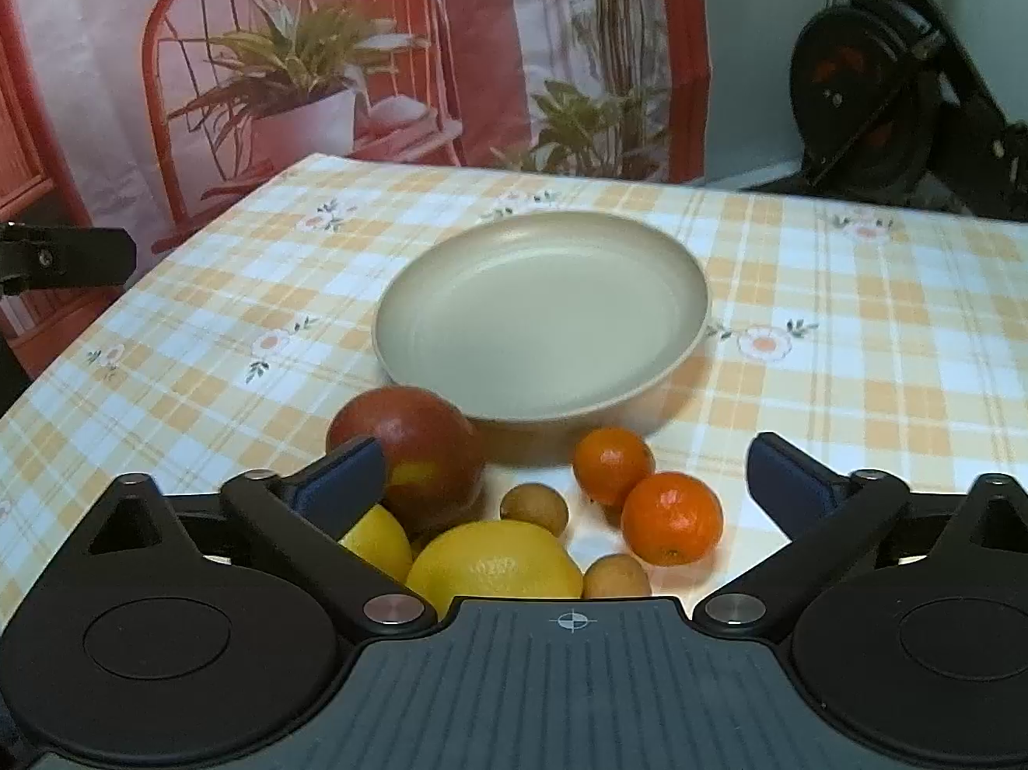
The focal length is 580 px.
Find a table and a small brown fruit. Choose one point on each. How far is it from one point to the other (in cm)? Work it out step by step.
Table: pixel (904, 320), depth ≈ 33.7 cm
Small brown fruit: pixel (535, 506), depth ≈ 23.8 cm
Gap across the image ≈ 24.9 cm
Depth gap = 33.7 − 23.8 = 9.9 cm
Distance = √(gap across the image² + depth gap²) = √(24.9² + 9.9²) = 26.8 cm
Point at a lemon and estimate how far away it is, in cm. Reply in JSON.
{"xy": [494, 565], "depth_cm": 19.1}
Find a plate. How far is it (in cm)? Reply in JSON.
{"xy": [543, 316], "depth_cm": 37.0}
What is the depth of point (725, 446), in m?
0.282
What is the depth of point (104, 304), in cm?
59.1
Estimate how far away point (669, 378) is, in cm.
32.3
